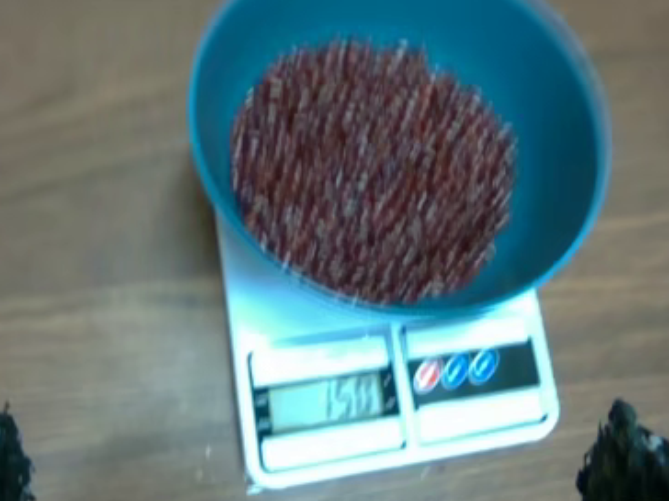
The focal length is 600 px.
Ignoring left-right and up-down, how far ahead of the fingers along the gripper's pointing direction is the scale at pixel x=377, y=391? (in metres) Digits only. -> 0.150
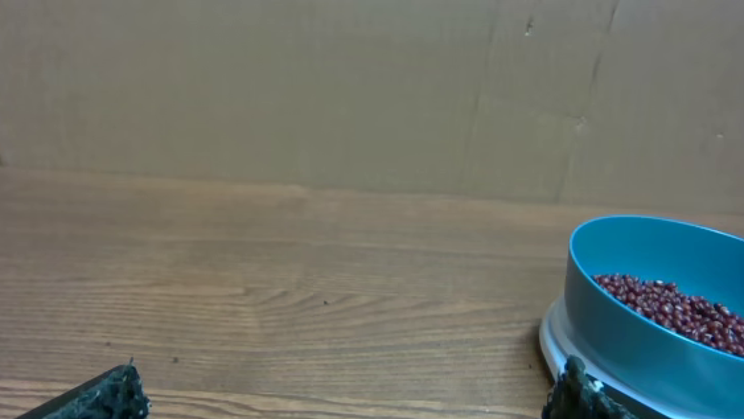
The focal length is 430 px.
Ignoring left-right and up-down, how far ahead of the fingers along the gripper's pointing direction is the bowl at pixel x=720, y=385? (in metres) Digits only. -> 0.099
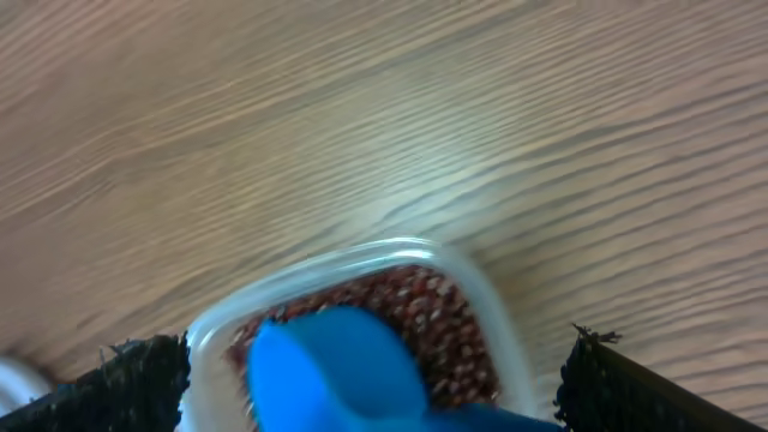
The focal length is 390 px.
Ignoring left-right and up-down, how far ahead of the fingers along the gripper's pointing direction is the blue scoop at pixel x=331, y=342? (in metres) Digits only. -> 0.060
